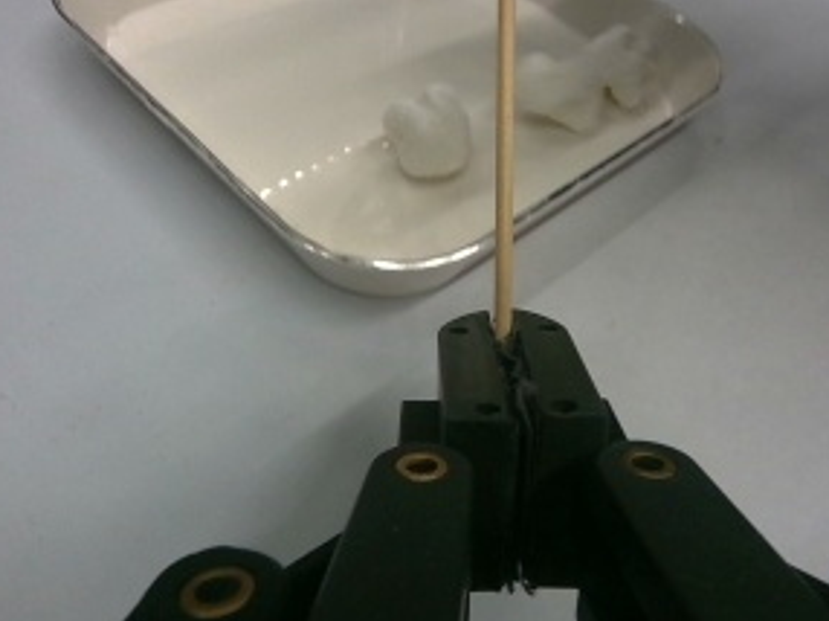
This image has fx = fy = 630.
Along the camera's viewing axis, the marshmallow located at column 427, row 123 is sixteen centimetres out.
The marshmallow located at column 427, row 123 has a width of two centimetres.
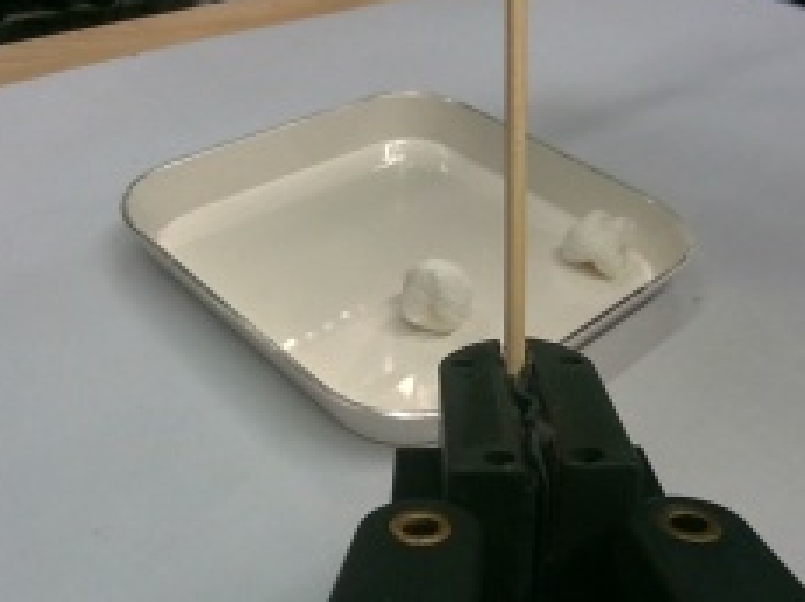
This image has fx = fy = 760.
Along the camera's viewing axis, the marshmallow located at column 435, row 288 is twenty-three centimetres out.
